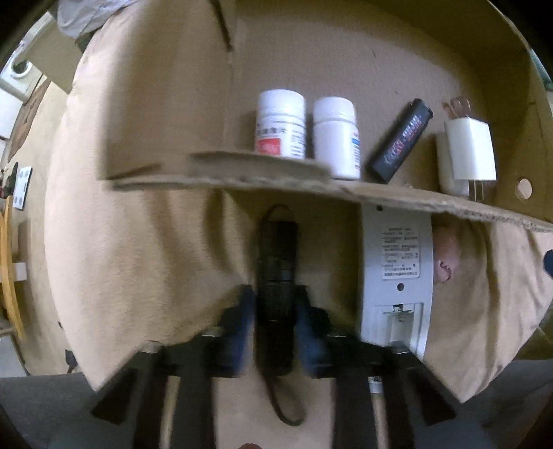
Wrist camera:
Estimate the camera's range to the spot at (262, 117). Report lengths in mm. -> 97 mm.
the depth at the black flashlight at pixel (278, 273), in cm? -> 10.7 cm.
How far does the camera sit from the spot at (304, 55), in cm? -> 10.7 cm.
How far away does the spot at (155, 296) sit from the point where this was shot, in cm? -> 11.1 cm.
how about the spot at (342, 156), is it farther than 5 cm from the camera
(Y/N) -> Y.
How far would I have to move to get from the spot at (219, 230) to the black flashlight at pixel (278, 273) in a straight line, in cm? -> 4.0 cm.
